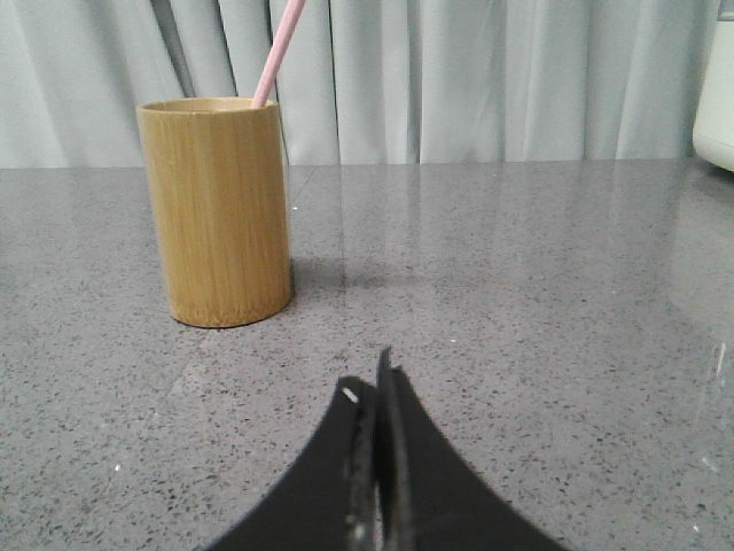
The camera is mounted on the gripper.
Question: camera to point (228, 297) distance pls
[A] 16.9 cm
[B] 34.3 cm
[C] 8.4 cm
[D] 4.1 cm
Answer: B

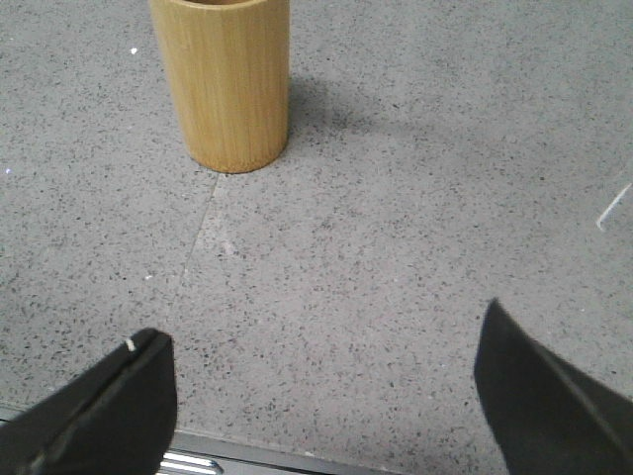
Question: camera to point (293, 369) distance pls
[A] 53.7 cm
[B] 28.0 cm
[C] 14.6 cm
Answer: B

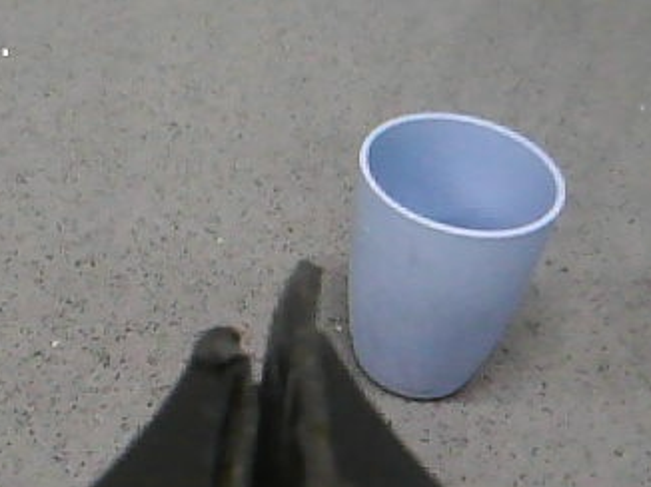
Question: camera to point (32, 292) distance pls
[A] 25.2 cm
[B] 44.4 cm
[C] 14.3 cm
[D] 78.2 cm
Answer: B

